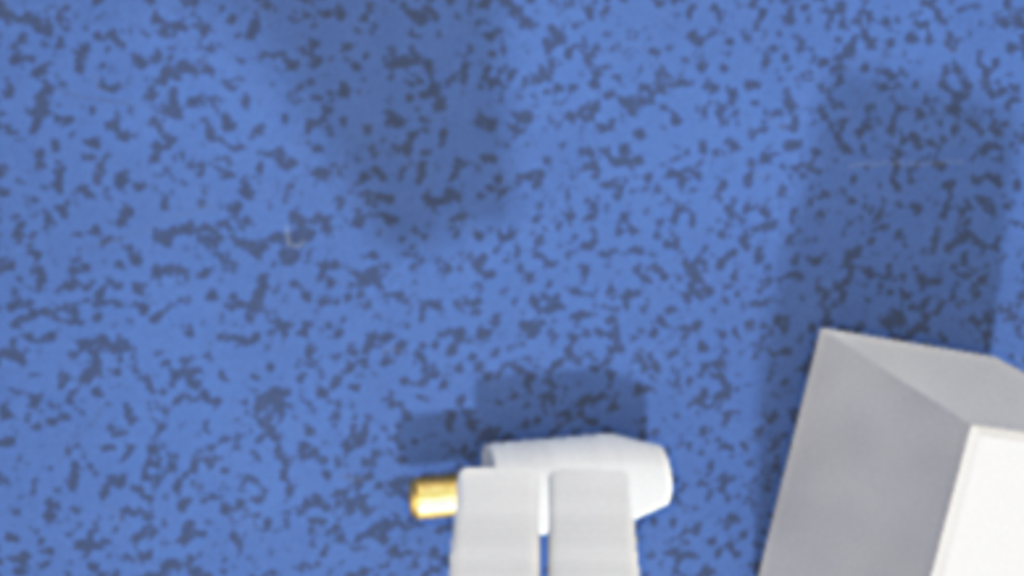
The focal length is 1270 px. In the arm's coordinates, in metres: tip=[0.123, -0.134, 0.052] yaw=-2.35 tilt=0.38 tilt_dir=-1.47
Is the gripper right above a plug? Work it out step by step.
Plug: pixel (548, 456)
Going straight down, the gripper lands at: (468, 414)
Offset right in the image ≈ 0.009 m
Offset up in the image ≈ -0.004 m
Image right, in the arm's axes = (cos(yaw), sin(yaw)) = (cos(-2.35), sin(-2.35)) = (-0.703, -0.711)
Image up, in the arm's axes = (-sin(yaw), cos(yaw)) = (0.711, -0.703)
Move = offset right × image right + offset up × image up = 0.009 × (-0.703, -0.711) + (-0.004) × (0.711, -0.703) = (-0.009, -0.004) m
New position = tip + move = (0.123, -0.134) + (-0.009, -0.004) = (0.114, -0.138) m
Length of the move = √((-0.009)² + (-0.004)²) = 0.010 m
Lined up (within 0.02 m)? 0.010 < 0.02, so yes
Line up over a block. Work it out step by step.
Block: pixel (956, 487)
Going straight down, the gripper lands at: (468, 414)
Offset right in the image ≈ 0.051 m
Offset up in the image ≈ 0.001 m
Image right, in the arm's axes = (cos(yaw), sin(yaw)) = (cos(-2.35), sin(-2.35)) = (-0.703, -0.711)
Image up, in the arm's axes = (-sin(yaw), cos(yaw)) = (0.711, -0.703)
Move = offset right × image right + offset up × image up = 0.051 × (-0.703, -0.711) + 0.001 × (0.711, -0.703) = (-0.035, -0.037) m
New position = tip + move = (0.123, -0.134) + (-0.035, -0.037) = (0.088, -0.171) m
Length of the move = √((-0.035)² + (-0.037)²) = 0.051 m
Lined up before the move (within 0.02 m)? 0.051 ≥ 0.02, so no
